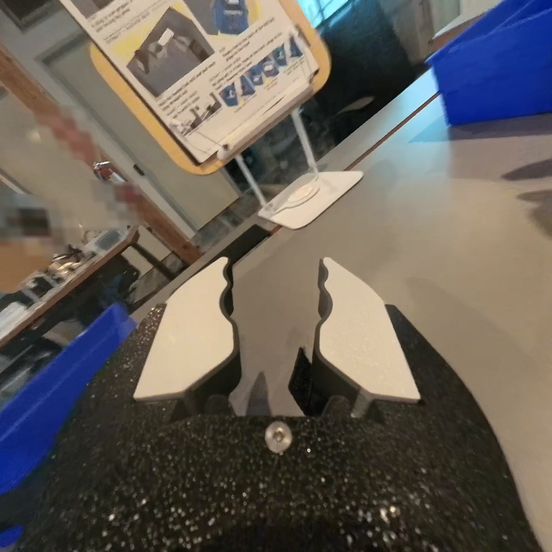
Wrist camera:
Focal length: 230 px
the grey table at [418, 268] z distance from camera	0.22 metres.
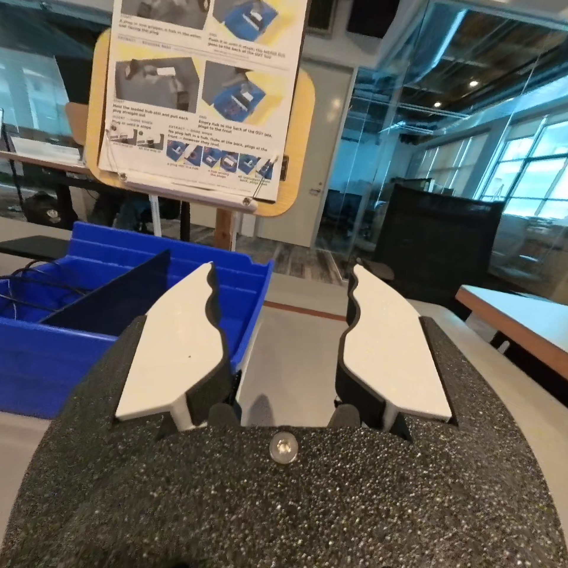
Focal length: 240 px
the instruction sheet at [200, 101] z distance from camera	0.37 metres.
